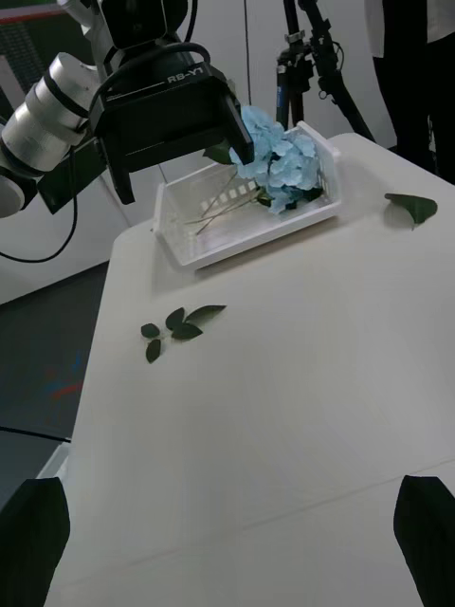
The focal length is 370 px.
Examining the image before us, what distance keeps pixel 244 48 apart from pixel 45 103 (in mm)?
1914

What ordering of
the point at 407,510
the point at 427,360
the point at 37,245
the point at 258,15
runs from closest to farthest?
the point at 407,510
the point at 427,360
the point at 258,15
the point at 37,245

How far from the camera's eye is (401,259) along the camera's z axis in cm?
56.3

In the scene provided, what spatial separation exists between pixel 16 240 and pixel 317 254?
2501 millimetres

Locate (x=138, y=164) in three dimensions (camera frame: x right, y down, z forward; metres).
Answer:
(-0.076, -0.128, 0.338)

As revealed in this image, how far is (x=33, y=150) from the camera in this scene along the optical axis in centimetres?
46.1

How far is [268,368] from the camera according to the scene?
506 mm

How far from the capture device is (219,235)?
0.819 meters

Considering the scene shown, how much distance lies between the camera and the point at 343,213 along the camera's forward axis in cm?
71.4

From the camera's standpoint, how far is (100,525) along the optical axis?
42.8cm

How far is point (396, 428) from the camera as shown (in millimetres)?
383

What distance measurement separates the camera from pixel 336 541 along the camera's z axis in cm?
33.1

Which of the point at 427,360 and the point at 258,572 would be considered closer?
the point at 258,572

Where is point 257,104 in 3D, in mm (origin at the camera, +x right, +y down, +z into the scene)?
(197, -1141, 2111)

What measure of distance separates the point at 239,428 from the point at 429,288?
1.035 feet

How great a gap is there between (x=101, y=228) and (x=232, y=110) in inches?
96.02

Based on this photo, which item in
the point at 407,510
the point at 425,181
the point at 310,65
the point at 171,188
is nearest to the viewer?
the point at 407,510

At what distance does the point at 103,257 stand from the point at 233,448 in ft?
8.135

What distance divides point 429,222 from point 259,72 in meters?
1.821

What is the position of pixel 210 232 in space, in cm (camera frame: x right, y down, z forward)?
(-2.7, -16.3, 84.3)

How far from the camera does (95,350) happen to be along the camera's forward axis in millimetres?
690

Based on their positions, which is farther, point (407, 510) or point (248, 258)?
point (248, 258)

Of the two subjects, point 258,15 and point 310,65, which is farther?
point 258,15
